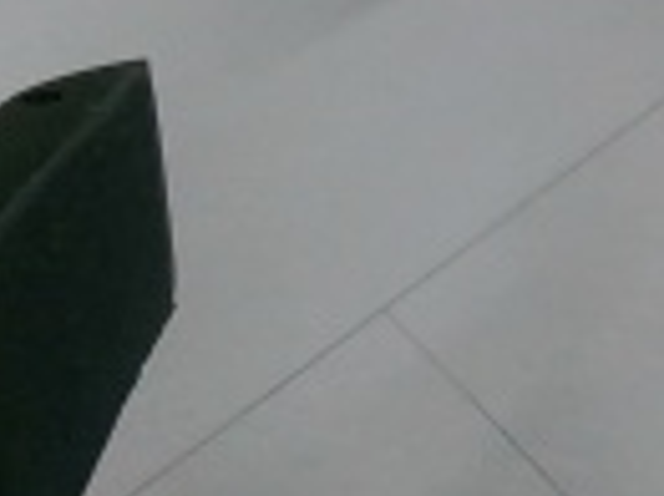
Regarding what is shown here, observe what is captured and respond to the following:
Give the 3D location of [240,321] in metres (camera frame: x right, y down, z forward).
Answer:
(-0.014, 0.012, 0.181)

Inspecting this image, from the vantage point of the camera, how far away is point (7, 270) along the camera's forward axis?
82 millimetres

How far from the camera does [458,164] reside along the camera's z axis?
19.6 centimetres

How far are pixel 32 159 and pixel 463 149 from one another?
0.119 meters

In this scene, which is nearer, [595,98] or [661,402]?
[661,402]

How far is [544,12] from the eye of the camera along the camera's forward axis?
0.216 meters

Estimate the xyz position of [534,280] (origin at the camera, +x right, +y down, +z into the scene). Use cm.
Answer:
(3.5, 0.6, 18.4)

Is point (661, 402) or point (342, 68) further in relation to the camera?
point (342, 68)

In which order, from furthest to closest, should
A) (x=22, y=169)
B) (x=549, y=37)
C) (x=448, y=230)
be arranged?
(x=549, y=37) > (x=448, y=230) > (x=22, y=169)

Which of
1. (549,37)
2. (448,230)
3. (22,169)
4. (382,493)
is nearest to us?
(22,169)

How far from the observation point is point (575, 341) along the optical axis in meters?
0.177

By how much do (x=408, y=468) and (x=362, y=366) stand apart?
1.8 cm

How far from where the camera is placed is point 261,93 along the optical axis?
206 millimetres

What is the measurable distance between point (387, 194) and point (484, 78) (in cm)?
3.2

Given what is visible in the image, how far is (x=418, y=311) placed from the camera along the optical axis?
18.1 cm

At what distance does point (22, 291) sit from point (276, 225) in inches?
4.25

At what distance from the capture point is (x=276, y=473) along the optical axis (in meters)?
0.168

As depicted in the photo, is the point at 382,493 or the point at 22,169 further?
the point at 382,493

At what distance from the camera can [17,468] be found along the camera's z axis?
84 millimetres

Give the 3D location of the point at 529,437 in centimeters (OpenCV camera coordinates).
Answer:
(3.1, 2.9, 16.9)

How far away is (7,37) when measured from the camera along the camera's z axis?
0.703 ft
